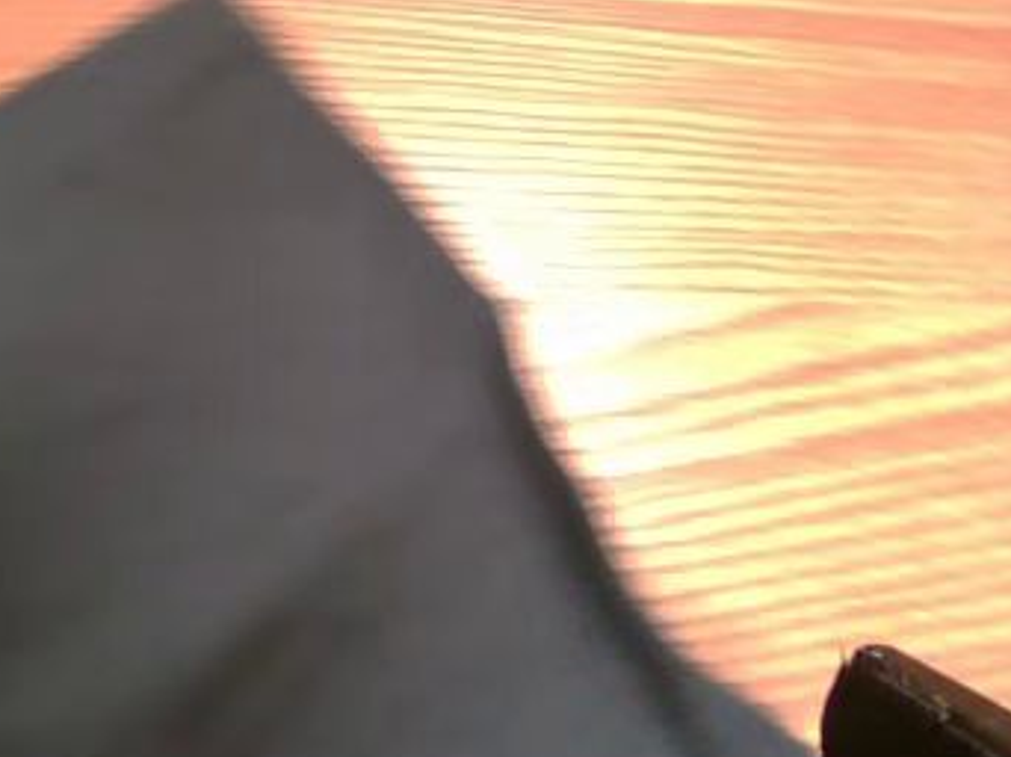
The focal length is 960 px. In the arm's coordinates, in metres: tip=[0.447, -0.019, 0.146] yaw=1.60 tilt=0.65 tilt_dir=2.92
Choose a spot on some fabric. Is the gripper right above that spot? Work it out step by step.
Fabric: pixel (78, 412)
Where the gripper would land: (262, 575)
Gap right in the picture ≈ -0.048 m
Gap up in the picture ≈ 0.039 m
Picture right, in the arm's axes = (cos(yaw), sin(yaw)) = (cos(1.60), sin(1.60)) = (-0.029, 1.000)
Picture up, in the arm's axes = (-sin(yaw), cos(yaw)) = (-1.000, -0.029)
Move = gap right × picture right + gap up × picture up = -0.048 × (-0.029, 1.000) + 0.039 × (-1.000, -0.029) = (-0.038, -0.049) m
Goal = tip + move = (0.447, -0.019) + (-0.038, -0.049) = (0.409, -0.068) m
Length of the move = √((-0.038)² + (-0.049)²) = 0.062 m
Lined up (within 0.02 m)? 0.062 ≥ 0.02, so no
